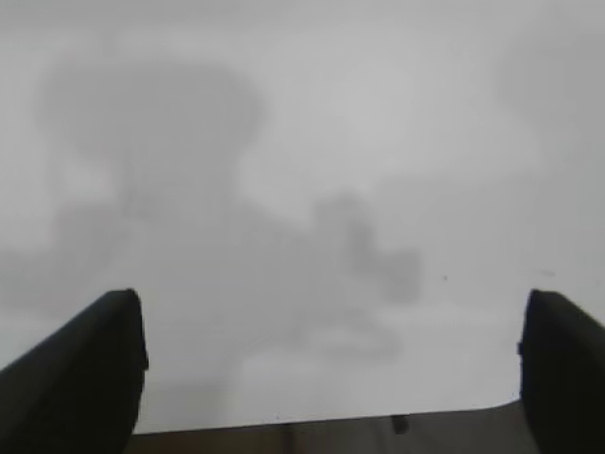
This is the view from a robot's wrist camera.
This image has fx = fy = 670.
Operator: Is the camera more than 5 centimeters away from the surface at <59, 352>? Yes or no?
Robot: Yes
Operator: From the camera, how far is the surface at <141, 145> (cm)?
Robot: That's 27.4 centimeters.
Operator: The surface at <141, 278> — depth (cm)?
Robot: 28.1 centimeters, roughly.
